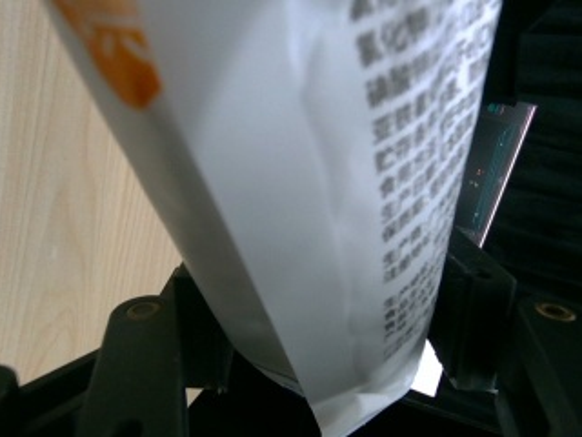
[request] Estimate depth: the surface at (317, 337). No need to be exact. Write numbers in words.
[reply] Seven centimetres.
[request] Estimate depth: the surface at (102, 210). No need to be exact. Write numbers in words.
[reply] Twenty-three centimetres.
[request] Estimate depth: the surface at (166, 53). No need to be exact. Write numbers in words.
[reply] Four centimetres.
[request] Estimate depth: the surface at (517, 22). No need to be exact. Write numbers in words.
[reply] One hundred sixteen centimetres.
